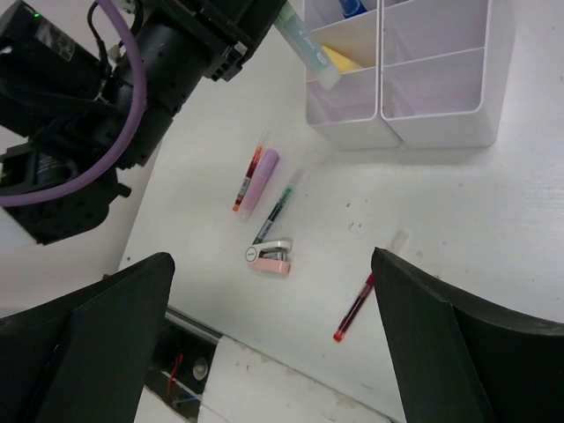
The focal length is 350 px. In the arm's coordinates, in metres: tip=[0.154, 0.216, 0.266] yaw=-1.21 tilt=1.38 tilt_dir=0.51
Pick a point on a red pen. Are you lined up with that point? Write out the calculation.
Red pen: at (355, 309)
Spot straight below the gripper: (446, 322)
Gap right in the picture ≈ -0.091 m
Gap up in the picture ≈ 0.023 m
Picture right, in the arm's axes = (cos(yaw), sin(yaw)) = (cos(-1.21), sin(-1.21)) = (0.353, -0.936)
Picture up, in the arm's axes = (-sin(yaw), cos(yaw)) = (0.936, 0.353)
Move = gap right × picture right + gap up × picture up = -0.091 × (0.353, -0.936) + 0.023 × (0.936, 0.353) = (-0.011, 0.093) m
Target = tip + move = (0.154, 0.216) + (-0.011, 0.093) = (0.143, 0.309) m
Length of the move = √((-0.011)² + 0.093²) = 0.094 m
Lined up (within 0.02 m)? 0.094 ≥ 0.02, so no
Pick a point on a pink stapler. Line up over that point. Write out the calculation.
Pink stapler: at (273, 262)
Spot straight below the gripper: (446, 322)
Gap right in the picture ≈ -0.188 m
Gap up in the picture ≈ 0.092 m
Picture right, in the arm's axes = (cos(yaw), sin(yaw)) = (cos(-1.21), sin(-1.21)) = (0.353, -0.936)
Picture up, in the arm's axes = (-sin(yaw), cos(yaw)) = (0.936, 0.353)
Move = gap right × picture right + gap up × picture up = -0.188 × (0.353, -0.936) + 0.092 × (0.936, 0.353) = (0.020, 0.208) m
Target = tip + move = (0.154, 0.216) + (0.020, 0.208) = (0.174, 0.424) m
Length of the move = √(0.020² + 0.208²) = 0.209 m
Lined up before the move (within 0.02 m)? 0.209 ≥ 0.02, so no
